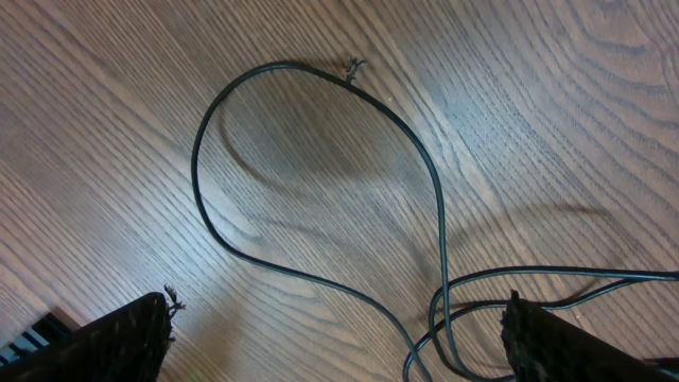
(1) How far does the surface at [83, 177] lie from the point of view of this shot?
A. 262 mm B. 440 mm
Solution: A
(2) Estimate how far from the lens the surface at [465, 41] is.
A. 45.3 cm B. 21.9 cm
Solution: B
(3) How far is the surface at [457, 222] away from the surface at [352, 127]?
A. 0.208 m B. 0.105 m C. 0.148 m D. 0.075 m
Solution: B
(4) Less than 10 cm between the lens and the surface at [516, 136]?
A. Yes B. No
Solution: B
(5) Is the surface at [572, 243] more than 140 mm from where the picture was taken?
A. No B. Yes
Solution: B
